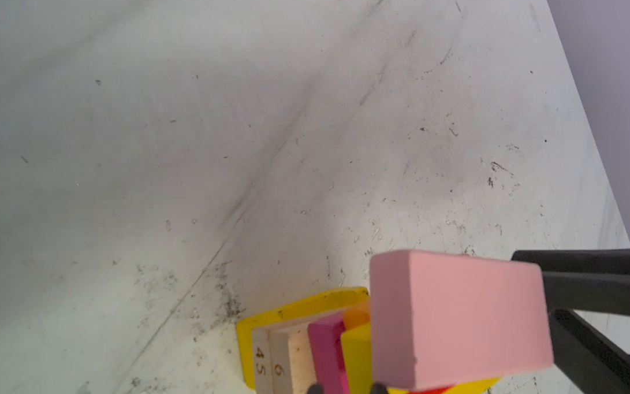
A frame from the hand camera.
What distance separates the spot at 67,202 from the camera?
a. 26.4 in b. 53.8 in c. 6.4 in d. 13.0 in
c
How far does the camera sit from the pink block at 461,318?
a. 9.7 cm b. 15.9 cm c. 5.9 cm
a
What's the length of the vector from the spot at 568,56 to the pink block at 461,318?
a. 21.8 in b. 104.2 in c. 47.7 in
a
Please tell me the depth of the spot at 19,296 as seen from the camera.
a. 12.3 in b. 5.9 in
b
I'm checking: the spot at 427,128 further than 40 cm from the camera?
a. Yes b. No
b
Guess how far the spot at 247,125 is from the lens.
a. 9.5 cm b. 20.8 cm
b
